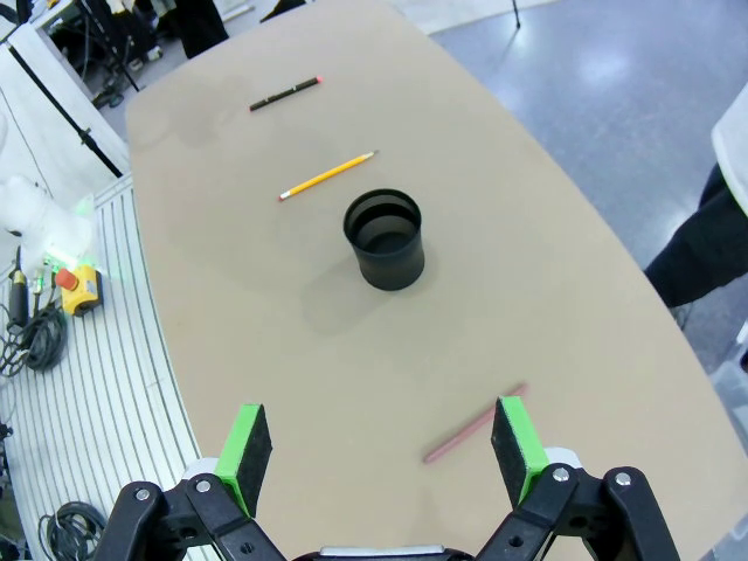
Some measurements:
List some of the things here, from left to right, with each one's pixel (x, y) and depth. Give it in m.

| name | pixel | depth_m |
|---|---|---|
| black cup | [382, 228] | 0.502 |
| pink pencil | [462, 435] | 0.436 |

